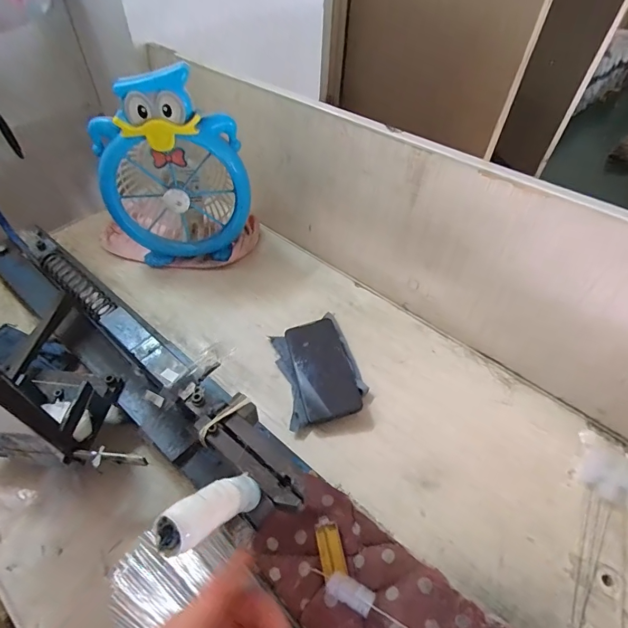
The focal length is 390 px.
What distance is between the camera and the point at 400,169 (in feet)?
1.725

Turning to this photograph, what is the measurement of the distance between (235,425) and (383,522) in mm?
229

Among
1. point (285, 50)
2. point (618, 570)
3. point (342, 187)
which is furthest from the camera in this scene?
point (285, 50)

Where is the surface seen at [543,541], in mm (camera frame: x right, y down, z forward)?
(262, 260, 449)

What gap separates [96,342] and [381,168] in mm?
477

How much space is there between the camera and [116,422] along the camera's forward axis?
1.740 ft

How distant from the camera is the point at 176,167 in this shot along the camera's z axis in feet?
2.020

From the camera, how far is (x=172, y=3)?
0.758m

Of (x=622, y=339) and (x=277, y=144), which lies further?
(x=277, y=144)

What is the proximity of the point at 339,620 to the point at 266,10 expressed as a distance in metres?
1.143

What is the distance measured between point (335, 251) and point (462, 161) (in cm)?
29.5

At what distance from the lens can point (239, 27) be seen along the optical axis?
2.957 feet

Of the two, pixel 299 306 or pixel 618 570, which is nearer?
pixel 618 570

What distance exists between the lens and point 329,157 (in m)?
0.614

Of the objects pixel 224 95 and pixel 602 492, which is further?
pixel 224 95

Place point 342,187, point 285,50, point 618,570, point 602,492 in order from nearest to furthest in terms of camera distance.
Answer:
1. point 618,570
2. point 602,492
3. point 342,187
4. point 285,50

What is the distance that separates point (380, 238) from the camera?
634 millimetres

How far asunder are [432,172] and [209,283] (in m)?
0.402

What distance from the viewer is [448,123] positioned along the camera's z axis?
209.7 cm

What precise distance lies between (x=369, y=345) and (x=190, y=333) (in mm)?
288

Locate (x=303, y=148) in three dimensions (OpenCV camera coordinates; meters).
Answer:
(-0.016, -0.264, 0.625)

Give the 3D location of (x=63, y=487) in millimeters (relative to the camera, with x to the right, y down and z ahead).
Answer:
(-290, 201, 456)

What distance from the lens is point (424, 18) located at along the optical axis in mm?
1707
